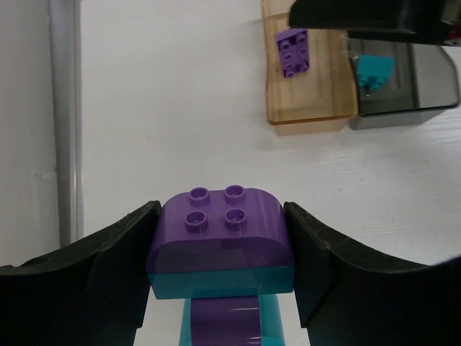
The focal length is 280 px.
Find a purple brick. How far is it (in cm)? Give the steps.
Location: (229, 228)
Opposite edges: (155, 232), (284, 224)
Span in pixels = √((284 − 155)² + (232 − 224)²) = 129 px
Actual span ≈ 5.5 cm
Depth = focal length × actual span / span in pixels = 280 × 5.5 / 129 = 11.9 cm
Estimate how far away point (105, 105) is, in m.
0.384
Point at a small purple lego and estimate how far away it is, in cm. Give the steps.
Location: (292, 40)
Opposite edges: (280, 55), (308, 49)
Span in pixels = √((308 − 280)² + (55 − 49)²) = 29 px
Actual span ≈ 3.1 cm
Depth = focal length × actual span / span in pixels = 280 × 3.1 / 29 = 29.9 cm
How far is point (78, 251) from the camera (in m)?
0.083
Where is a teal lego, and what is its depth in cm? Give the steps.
Location: (375, 70)
Opposite edges: (372, 90), (376, 56)
Span in pixels = √((376 − 372)² + (90 − 56)²) = 34 px
Actual span ≈ 3.4 cm
Depth = focal length × actual span / span in pixels = 280 × 3.4 / 34 = 28.0 cm
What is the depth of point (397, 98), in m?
0.298
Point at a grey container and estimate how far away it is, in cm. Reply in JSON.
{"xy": [421, 89], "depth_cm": 29.4}
